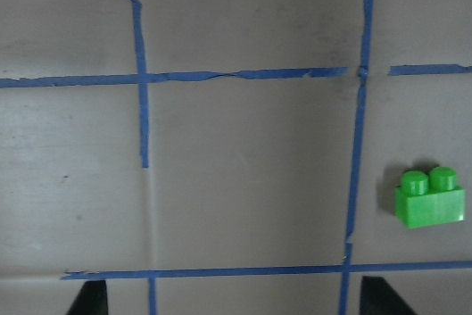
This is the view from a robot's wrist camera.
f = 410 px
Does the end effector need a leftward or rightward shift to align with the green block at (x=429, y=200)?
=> Right
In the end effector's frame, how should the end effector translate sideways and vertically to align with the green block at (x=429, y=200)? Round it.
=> 24 cm right / 4 cm down
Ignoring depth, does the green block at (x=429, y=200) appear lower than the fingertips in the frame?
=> No
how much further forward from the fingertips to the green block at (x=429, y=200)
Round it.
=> About 29 cm
